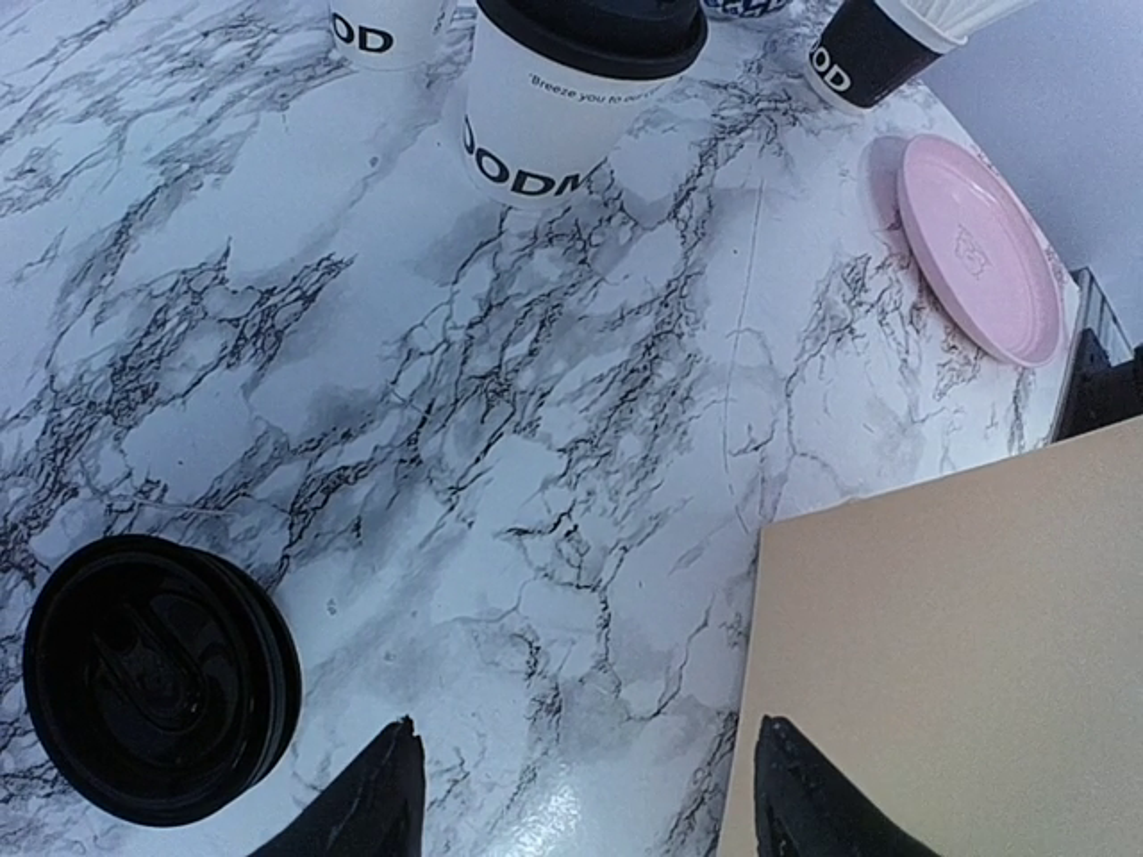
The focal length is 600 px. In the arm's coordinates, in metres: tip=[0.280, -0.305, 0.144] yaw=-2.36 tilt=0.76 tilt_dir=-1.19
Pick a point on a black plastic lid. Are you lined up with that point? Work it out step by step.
Black plastic lid: pixel (625, 40)
Where the gripper would land if lowered vertically: (469, 667)
Error right in the image ≈ 0.024 m
Error up in the image ≈ 0.197 m
Image right, in the arm's axes = (cos(yaw), sin(yaw)) = (cos(-2.36), sin(-2.36)) = (-0.710, -0.704)
Image up, in the arm's axes = (-sin(yaw), cos(yaw)) = (0.704, -0.710)
Move = error right × image right + error up × image up = 0.024 × (-0.710, -0.704) + 0.197 × (0.704, -0.710) = (0.122, -0.157) m
New position = tip + move = (0.280, -0.305) + (0.122, -0.157) = (0.402, -0.462) m
Distance to move = √(0.122² + (-0.157)²) = 0.199 m
Lined up (within 0.02 m)? 0.199 ≥ 0.02, so no
